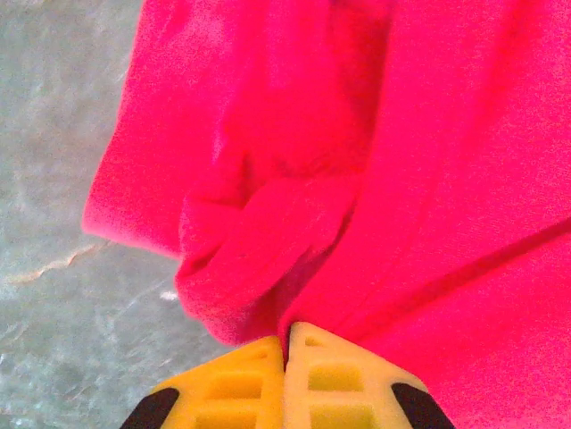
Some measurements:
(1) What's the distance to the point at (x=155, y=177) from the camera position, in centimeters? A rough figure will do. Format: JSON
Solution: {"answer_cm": 16}
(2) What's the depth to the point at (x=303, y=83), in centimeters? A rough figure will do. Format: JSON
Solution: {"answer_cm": 15}
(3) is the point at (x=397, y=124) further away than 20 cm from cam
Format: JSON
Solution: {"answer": false}
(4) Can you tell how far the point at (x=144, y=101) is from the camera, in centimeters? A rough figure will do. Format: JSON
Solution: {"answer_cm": 16}
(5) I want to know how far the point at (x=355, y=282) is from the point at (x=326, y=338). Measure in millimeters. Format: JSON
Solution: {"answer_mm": 62}
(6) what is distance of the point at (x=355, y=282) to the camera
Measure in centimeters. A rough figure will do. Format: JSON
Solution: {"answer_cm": 14}
